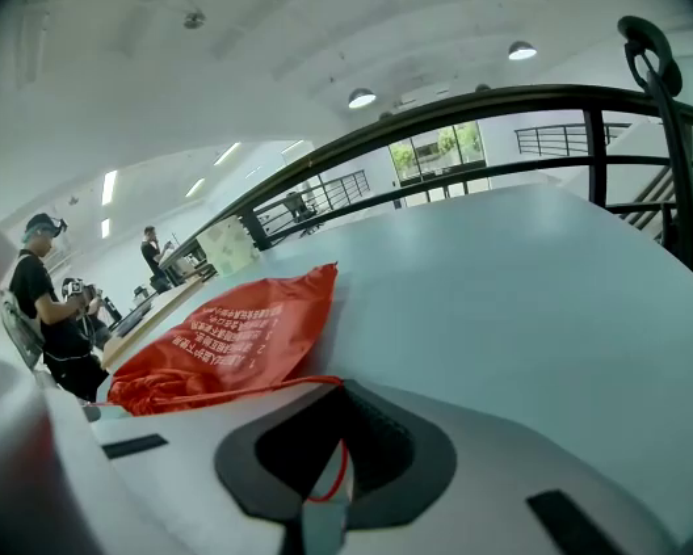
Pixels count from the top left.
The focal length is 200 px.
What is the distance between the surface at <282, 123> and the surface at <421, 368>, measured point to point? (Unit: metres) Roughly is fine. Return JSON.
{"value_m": 4.56}
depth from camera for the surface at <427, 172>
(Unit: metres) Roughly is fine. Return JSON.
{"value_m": 5.43}
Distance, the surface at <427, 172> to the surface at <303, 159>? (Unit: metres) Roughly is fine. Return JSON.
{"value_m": 6.15}
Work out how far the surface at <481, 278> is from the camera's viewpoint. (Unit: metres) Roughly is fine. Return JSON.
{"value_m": 0.18}
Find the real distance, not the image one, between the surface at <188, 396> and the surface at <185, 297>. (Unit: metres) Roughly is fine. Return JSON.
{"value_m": 1.20}
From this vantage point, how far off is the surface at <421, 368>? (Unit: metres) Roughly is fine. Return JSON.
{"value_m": 0.13}
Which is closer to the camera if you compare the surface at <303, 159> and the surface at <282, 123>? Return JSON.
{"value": "surface at <303, 159>"}
